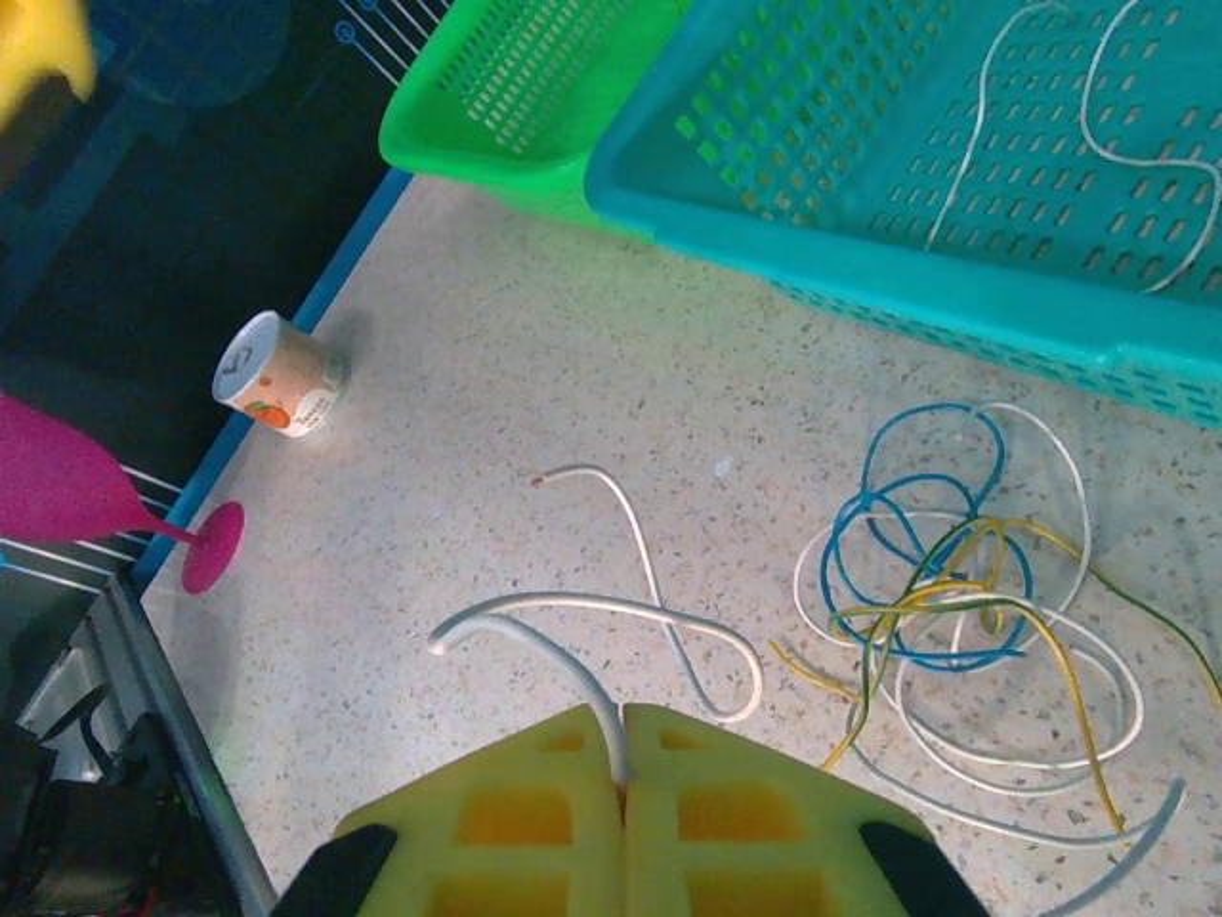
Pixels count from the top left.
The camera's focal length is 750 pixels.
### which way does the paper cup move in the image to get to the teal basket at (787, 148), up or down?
up

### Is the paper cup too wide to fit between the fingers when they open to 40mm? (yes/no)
Yes

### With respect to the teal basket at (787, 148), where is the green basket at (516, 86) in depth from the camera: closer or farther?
farther

